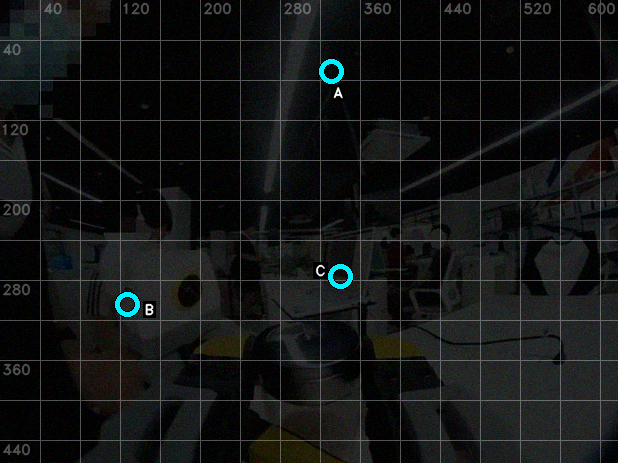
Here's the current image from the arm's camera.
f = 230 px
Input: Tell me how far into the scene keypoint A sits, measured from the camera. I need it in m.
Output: 2.18 m
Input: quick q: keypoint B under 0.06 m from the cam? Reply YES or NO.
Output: NO
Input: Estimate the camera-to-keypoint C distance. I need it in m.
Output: 0.91 m
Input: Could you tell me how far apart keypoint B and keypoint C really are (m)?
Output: 0.85 m
